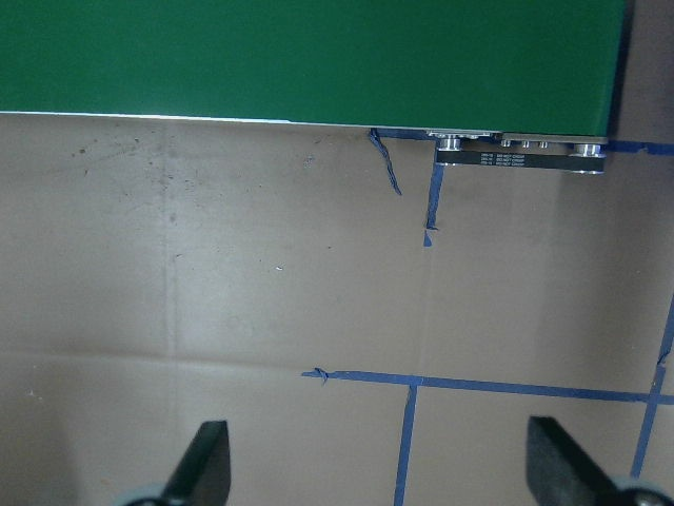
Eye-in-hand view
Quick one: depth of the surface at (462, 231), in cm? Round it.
46 cm
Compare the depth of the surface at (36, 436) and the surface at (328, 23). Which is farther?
the surface at (36, 436)
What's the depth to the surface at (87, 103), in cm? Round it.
38 cm
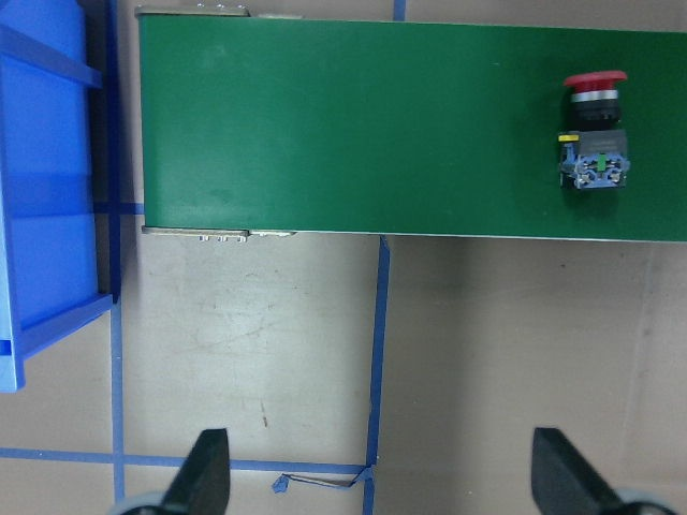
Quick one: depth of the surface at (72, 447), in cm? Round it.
47 cm
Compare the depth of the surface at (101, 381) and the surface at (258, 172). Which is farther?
the surface at (101, 381)
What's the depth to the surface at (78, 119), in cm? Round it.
40 cm
